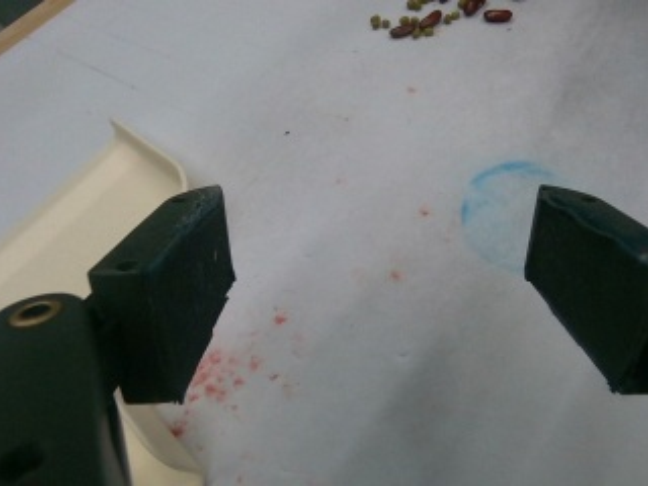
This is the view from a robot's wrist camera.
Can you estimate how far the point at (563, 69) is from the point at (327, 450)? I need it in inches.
approx. 7.3 in
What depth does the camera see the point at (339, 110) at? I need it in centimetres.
approx. 21.6 cm
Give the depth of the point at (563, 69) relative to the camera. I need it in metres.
approx. 0.188 m
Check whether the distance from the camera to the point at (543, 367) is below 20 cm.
yes
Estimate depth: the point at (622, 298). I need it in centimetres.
approx. 7.3 cm
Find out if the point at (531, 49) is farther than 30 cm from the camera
no
